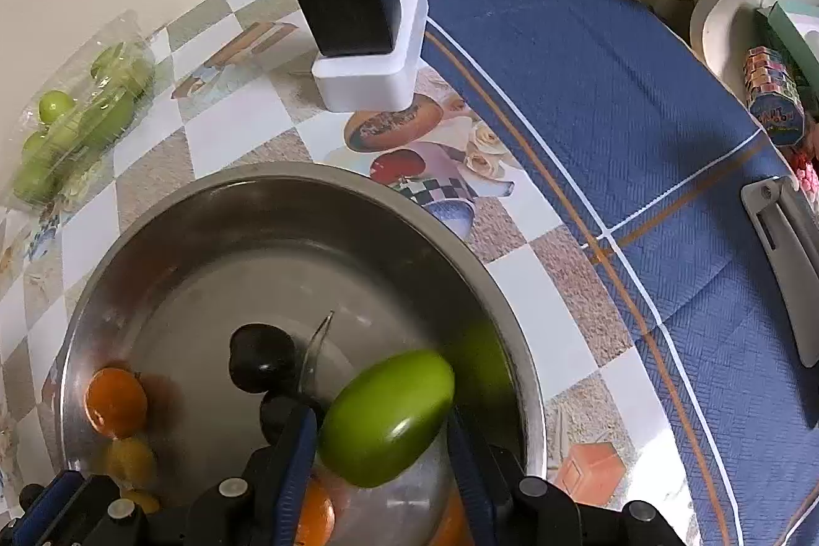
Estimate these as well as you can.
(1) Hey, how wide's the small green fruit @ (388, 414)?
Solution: 0.032 meters
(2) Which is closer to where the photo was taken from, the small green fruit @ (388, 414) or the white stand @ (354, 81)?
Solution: the small green fruit
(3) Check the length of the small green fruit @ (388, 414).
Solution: 0.052 meters
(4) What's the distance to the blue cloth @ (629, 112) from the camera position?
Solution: 0.156 meters
